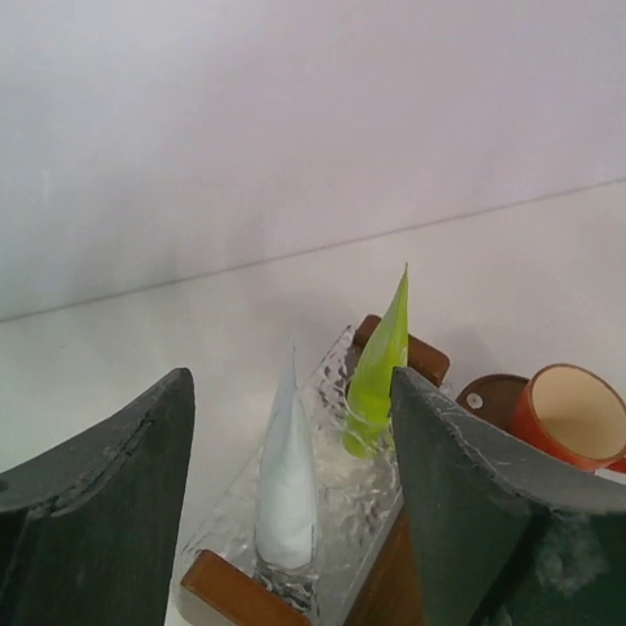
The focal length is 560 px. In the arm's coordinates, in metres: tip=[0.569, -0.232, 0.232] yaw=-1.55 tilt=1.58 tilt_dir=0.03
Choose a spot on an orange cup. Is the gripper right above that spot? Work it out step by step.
Orange cup: at (570, 420)
Where the gripper would land: (229, 592)
Offset right in the image ≈ 0.189 m
Offset up in the image ≈ 0.083 m
Image right, in the arm's axes = (cos(yaw), sin(yaw)) = (cos(-1.55), sin(-1.55)) = (0.021, -1.000)
Image up, in the arm's axes = (-sin(yaw), cos(yaw)) = (1.000, 0.021)
Move = offset right · image right + offset up · image up = 0.189 · (0.021, -1.000) + 0.083 · (1.000, 0.021) = (0.087, -0.187) m
Goal = tip + move = (0.569, -0.232) + (0.087, -0.187) = (0.656, -0.419) m
Distance to move = √(0.087² + (-0.187)²) = 0.206 m
Lined up (within 0.02 m)? 0.206 ≥ 0.02, so no
